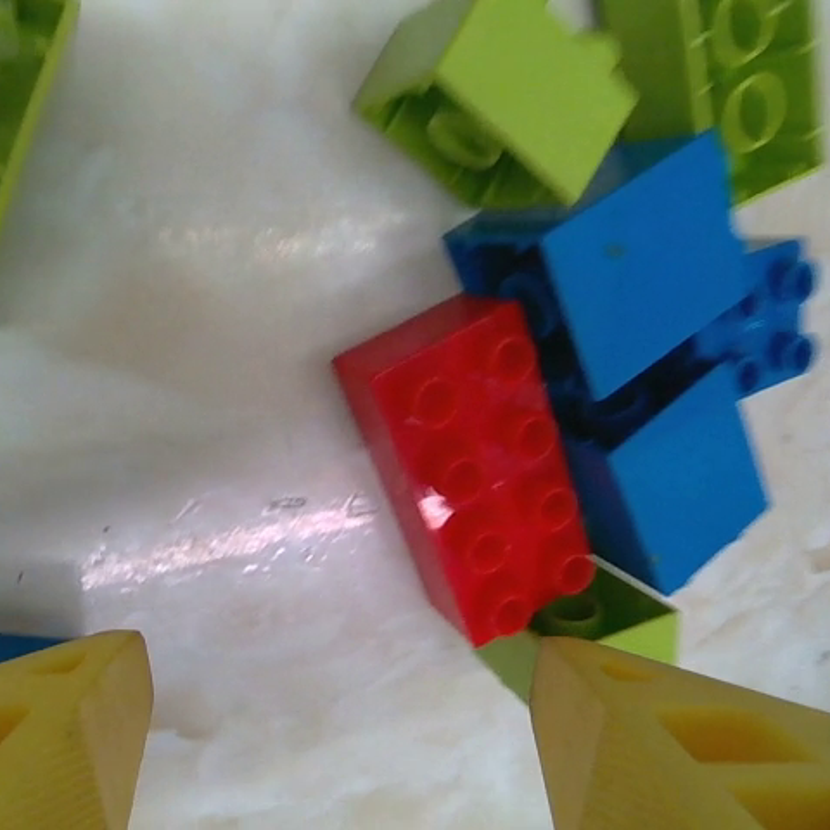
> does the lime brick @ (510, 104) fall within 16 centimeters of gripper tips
yes
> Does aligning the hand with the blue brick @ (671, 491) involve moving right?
yes
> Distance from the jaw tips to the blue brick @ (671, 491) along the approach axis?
1.7 inches from the fingertips.
